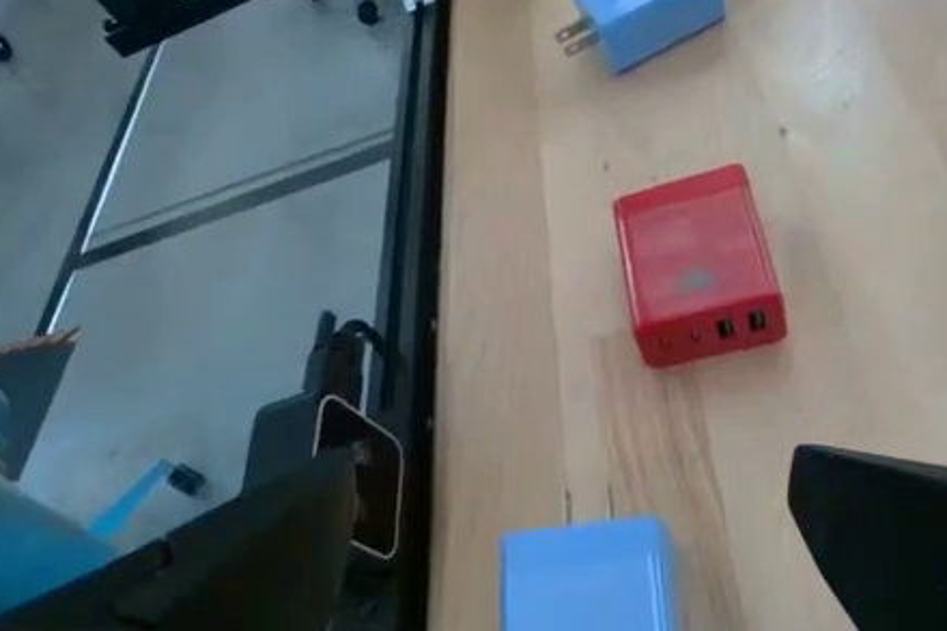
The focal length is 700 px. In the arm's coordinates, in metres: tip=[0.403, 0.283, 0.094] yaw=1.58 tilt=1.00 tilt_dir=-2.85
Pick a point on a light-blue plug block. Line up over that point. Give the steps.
Light-blue plug block: pixel (584, 625)
Where the gripper would land: (709, 626)
Offset right in the picture ≈ -0.026 m
Offset up in the picture ≈ -0.004 m
Picture right, in the arm's axes = (cos(yaw), sin(yaw)) = (cos(1.58), sin(1.58)) = (-0.009, 1.000)
Picture up, in the arm's axes = (-sin(yaw), cos(yaw)) = (-1.000, -0.009)
Move = offset right · picture right + offset up · picture up = -0.026 · (-0.009, 1.000) + (-0.004) · (-1.000, -0.009) = (0.004, -0.026) m
New position = tip + move = (0.403, 0.283) + (0.004, -0.026) = (0.407, 0.257) m
Length of the move = √(0.004² + (-0.026)²) = 0.026 m
Lined up before the move (within 0.02 m)? 0.026 ≥ 0.02, so no
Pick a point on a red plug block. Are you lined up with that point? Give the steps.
Red plug block: pixel (696, 261)
Where the gripper would land: (709, 626)
Offset right in the picture ≈ 0.016 m
Offset up in the picture ≈ 0.102 m
Picture right, in the arm's axes = (cos(yaw), sin(yaw)) = (cos(1.58), sin(1.58)) = (-0.009, 1.000)
Picture up, in the arm's axes = (-sin(yaw), cos(yaw)) = (-1.000, -0.009)
Move = offset right · picture right + offset up · picture up = 0.016 · (-0.009, 1.000) + 0.102 · (-1.000, -0.009) = (-0.102, 0.015) m
New position = tip + move = (0.403, 0.283) + (-0.102, 0.015) = (0.301, 0.298) m
Length of the move = √((-0.102)² + 0.015²) = 0.103 m
Lined up (within 0.02 m)? 0.103 ≥ 0.02, so no
